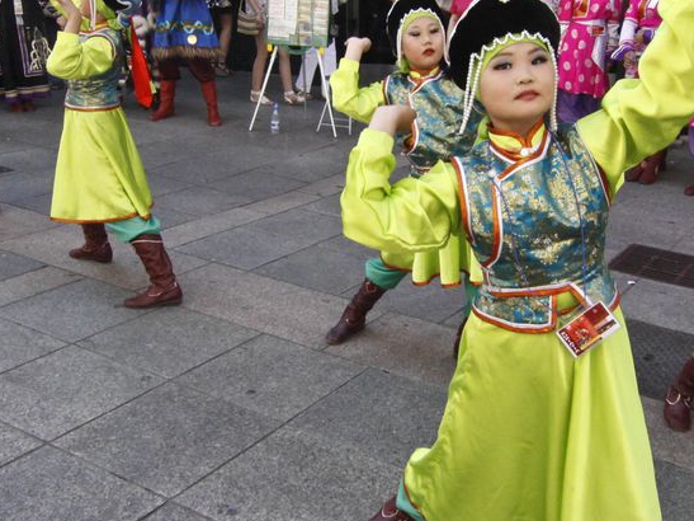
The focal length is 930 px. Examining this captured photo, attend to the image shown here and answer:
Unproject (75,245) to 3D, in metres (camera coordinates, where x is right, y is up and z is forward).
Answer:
(-1.81, 0.10, 6.31)

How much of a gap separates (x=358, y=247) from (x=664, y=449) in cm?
295

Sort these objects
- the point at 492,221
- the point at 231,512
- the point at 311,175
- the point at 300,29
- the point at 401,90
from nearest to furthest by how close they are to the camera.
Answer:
the point at 492,221 < the point at 231,512 < the point at 401,90 < the point at 311,175 < the point at 300,29

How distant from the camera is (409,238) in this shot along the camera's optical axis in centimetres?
239

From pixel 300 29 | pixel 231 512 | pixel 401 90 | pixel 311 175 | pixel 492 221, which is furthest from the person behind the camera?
pixel 300 29

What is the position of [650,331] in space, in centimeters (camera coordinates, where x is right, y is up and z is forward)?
(166, -38, 501)

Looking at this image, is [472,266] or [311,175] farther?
[311,175]

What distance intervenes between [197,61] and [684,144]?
5.34 metres

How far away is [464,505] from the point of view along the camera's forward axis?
8.88ft

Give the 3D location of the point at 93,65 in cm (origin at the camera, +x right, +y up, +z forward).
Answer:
(-140, 108, 522)

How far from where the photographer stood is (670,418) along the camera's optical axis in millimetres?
3938

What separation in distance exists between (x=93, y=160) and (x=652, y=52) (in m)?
3.68

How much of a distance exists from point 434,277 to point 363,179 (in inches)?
104

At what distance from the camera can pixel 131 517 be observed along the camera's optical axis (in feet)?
11.0

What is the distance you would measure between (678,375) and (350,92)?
199 cm

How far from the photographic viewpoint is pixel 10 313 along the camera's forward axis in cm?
519

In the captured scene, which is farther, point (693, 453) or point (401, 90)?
point (401, 90)

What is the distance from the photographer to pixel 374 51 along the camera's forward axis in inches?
522

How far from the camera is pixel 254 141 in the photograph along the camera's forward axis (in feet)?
31.0

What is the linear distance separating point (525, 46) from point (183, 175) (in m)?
6.15

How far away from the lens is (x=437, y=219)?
247cm

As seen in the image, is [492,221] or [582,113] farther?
[582,113]

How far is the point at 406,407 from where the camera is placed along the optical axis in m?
4.12
